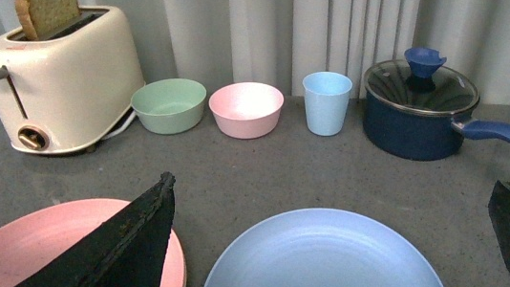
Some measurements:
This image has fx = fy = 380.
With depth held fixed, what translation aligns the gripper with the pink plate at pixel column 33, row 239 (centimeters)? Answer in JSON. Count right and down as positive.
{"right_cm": -29, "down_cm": 25}
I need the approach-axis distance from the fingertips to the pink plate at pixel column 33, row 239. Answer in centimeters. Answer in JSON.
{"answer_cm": 19}
